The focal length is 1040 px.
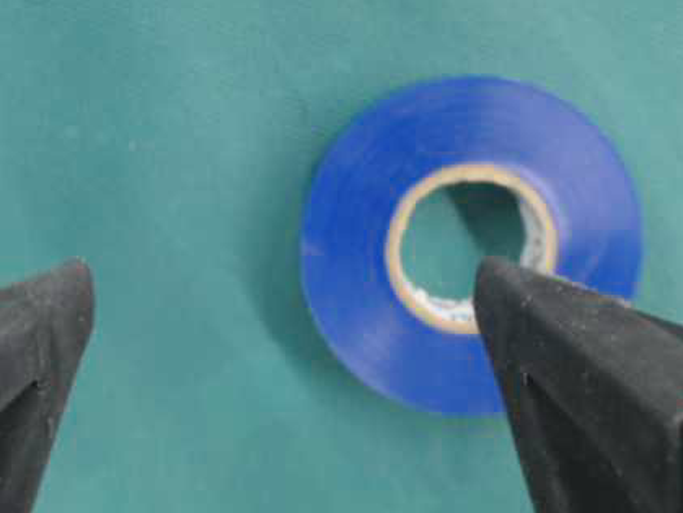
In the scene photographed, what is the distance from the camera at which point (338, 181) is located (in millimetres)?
225

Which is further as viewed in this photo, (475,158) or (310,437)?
(310,437)

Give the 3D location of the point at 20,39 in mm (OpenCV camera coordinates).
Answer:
(-74, -50, 233)

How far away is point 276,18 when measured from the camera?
0.773 ft

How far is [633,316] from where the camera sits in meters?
0.133

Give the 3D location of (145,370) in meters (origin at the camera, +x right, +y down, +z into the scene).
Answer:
(-0.047, 0.028, 0.247)

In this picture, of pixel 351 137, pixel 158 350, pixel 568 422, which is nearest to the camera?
pixel 568 422

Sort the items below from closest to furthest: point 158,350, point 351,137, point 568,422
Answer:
point 568,422 → point 351,137 → point 158,350

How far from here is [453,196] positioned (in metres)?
0.242

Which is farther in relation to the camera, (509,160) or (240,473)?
(240,473)

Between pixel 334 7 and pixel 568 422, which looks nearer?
pixel 568 422

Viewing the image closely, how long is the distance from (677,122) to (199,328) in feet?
0.396

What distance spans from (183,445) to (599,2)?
142 millimetres

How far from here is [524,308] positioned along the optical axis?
0.141m

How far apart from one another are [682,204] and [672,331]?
124 millimetres

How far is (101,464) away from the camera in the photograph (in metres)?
0.251

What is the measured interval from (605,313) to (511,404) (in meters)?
0.023

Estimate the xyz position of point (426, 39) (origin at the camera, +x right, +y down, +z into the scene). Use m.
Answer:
(0.019, -0.049, 0.238)

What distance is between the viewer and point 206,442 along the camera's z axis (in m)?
0.251

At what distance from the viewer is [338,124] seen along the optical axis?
0.240 meters

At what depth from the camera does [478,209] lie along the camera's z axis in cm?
24.3

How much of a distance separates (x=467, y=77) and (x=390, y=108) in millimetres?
17

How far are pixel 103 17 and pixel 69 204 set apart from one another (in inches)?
1.74
